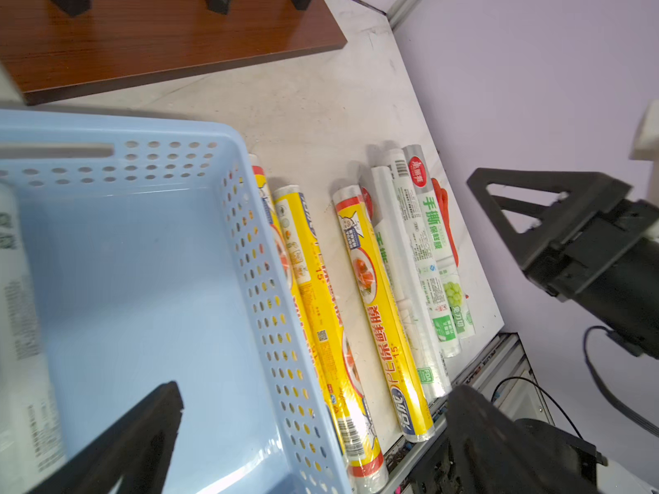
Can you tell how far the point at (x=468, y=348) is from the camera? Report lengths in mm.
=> 499
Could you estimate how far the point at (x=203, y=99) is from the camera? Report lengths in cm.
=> 31.9
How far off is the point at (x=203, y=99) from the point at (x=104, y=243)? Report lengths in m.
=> 0.190
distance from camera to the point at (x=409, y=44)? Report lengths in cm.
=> 69.4
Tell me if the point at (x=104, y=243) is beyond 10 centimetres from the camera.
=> yes
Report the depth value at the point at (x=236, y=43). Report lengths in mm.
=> 351
